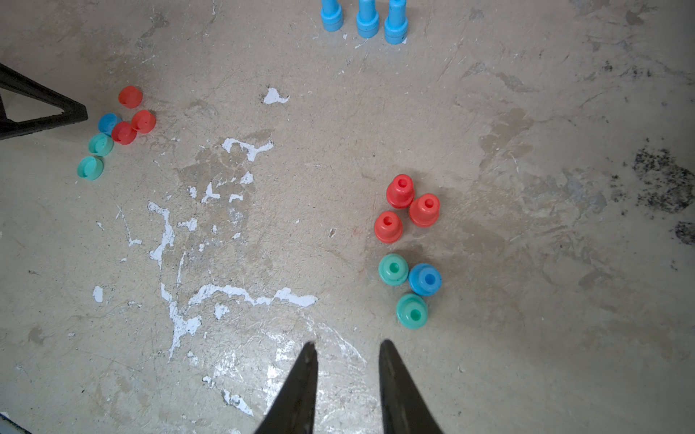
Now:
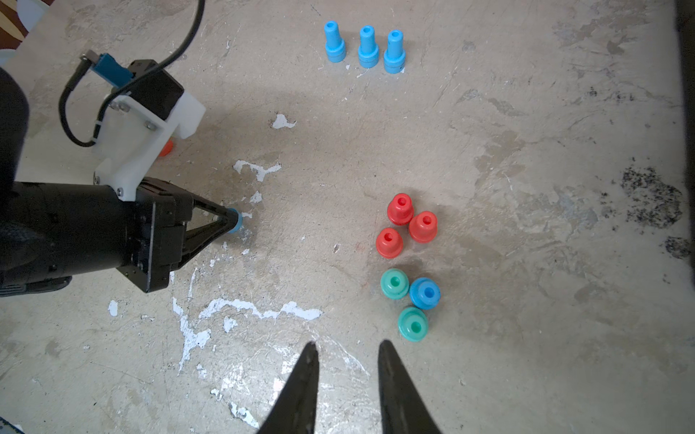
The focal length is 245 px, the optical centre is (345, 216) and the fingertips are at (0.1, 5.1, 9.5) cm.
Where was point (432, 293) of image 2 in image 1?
[433, 280]
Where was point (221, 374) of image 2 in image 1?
[213, 361]
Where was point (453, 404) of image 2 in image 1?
[451, 391]
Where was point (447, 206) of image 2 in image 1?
[450, 189]
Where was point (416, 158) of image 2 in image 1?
[417, 137]
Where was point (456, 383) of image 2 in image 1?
[455, 370]
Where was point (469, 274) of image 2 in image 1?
[471, 260]
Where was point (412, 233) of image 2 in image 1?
[412, 217]
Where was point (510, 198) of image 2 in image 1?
[516, 181]
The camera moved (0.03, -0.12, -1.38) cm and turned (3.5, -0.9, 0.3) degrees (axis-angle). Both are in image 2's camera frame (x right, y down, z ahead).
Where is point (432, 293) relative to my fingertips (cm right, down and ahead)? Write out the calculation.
In image 1: (433, 280)
Lens distortion: small
With the camera's turn undone = (433, 280) rotated by (-3.5, 0.9, -0.3) degrees = (439, 296)
Parallax in x = 439 − 432 = 7 px, too small to triangulate
Depth by eye ≈ 19.8 cm
Right of the camera ≈ 7.0 cm
Down from the camera ≈ 5.8 cm
Offset = (right, down, depth) − fingertips = (7.0, 5.8, 19.8) − (0.1, 5.1, 9.5) = (6.9, 0.7, 10.3) cm
Between the fingers? no
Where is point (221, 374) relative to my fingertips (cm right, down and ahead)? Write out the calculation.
In image 1: (213, 361)
Lens distortion: small
With the camera's turn undone = (213, 361) rotated by (-3.5, 0.9, -0.3) degrees = (214, 381)
Parallax in x = 214 − 221 = -7 px, too small to triangulate
Depth by eye ≈ 23.4 cm
Right of the camera ≈ -11.9 cm
Down from the camera ≈ 14.2 cm
Offset = (right, down, depth) − fingertips = (-11.9, 14.2, 23.4) − (0.1, 5.1, 9.5) = (-12.0, 9.1, 13.9) cm
Between the fingers? no
